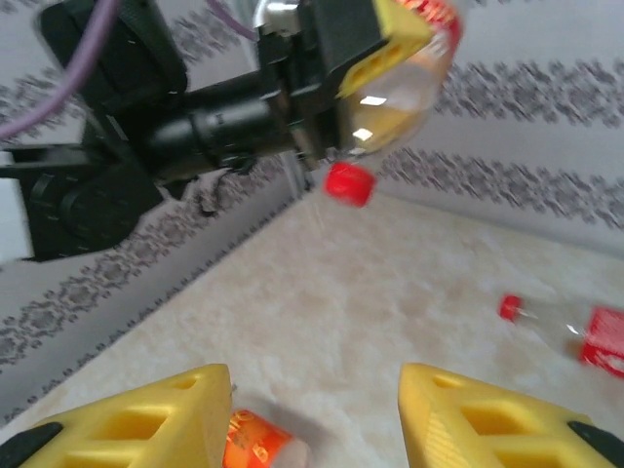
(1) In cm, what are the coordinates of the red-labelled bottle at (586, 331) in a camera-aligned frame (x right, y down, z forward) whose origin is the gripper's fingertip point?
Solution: (26.1, 5.4, 26.9)
